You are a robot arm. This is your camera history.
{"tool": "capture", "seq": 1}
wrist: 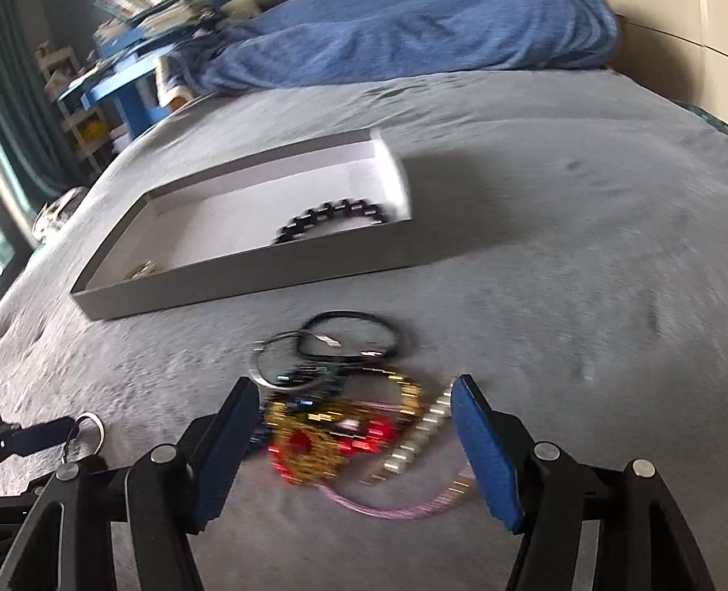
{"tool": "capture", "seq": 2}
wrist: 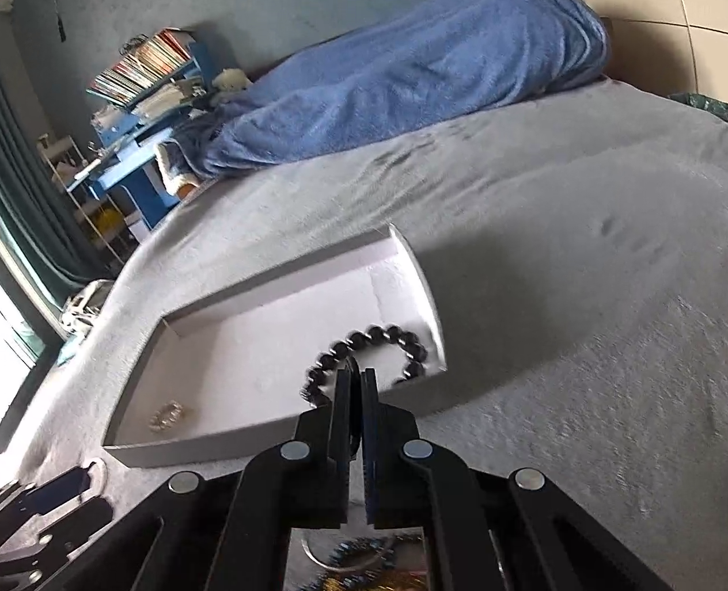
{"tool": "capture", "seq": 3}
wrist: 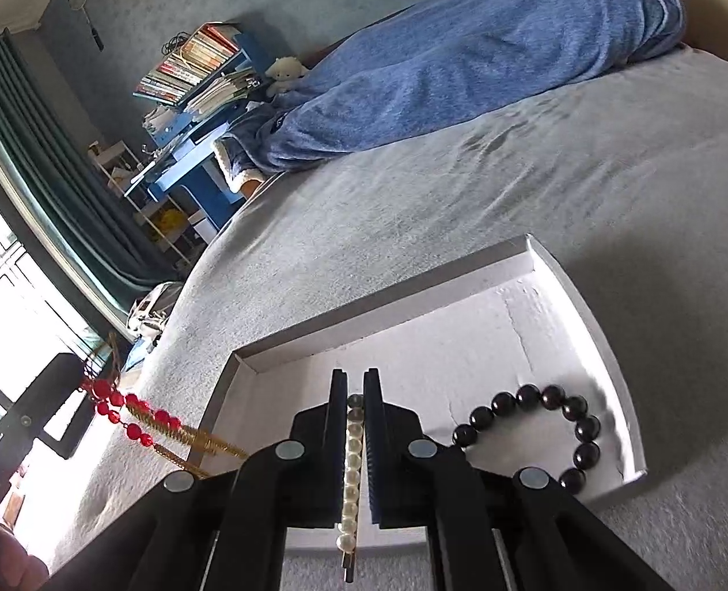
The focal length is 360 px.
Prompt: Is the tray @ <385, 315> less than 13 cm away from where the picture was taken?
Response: nope

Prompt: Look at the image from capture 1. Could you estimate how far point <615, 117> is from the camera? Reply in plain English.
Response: Somewhere near 41.5 cm.

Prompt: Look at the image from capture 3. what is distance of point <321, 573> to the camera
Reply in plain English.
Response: It's about 16.0 cm away.

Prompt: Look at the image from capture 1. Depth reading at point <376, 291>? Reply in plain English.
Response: Around 22.6 cm.

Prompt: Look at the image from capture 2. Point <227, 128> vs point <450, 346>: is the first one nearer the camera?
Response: nope

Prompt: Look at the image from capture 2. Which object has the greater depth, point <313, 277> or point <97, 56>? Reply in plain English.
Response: Point <97, 56> is more distant.

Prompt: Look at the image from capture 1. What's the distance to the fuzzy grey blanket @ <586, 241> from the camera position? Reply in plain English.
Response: It's 22.4 cm away.

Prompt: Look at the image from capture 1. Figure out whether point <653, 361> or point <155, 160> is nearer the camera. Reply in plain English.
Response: Should be point <653, 361>.

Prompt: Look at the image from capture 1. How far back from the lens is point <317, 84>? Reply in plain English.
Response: Around 86.6 cm.

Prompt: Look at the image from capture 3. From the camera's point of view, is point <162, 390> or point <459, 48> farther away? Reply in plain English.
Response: That would be point <459, 48>.

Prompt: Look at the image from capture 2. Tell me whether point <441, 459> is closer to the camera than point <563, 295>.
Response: yep

